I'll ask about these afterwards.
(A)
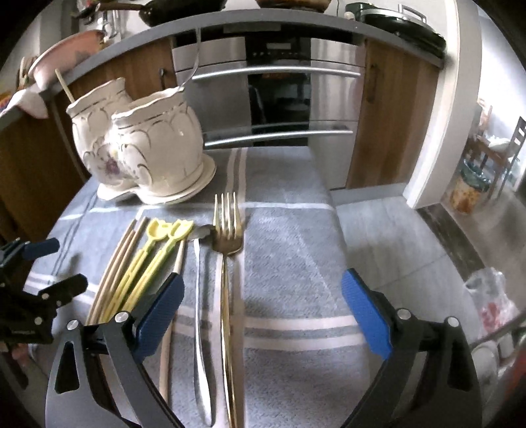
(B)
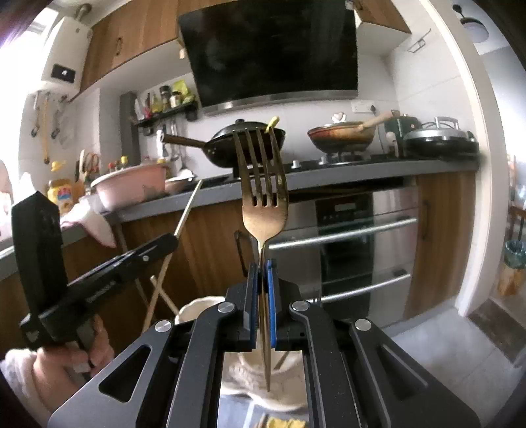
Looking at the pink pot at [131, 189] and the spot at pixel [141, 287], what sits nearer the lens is the pink pot at [131, 189].
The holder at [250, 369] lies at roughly 17.2cm from the camera.
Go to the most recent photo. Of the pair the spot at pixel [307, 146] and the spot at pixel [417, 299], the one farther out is the spot at pixel [307, 146].
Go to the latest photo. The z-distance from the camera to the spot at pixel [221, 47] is 72.3cm.
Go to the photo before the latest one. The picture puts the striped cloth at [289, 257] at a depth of 16.1cm.
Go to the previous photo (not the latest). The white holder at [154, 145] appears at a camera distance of 14.8cm.
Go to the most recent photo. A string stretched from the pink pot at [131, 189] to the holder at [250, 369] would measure 58.8cm.
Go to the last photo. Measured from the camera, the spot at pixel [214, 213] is 57.9cm away.
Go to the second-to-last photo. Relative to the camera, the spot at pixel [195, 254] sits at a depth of 16.6cm.
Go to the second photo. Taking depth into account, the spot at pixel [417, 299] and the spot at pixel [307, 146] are 96.7cm apart.
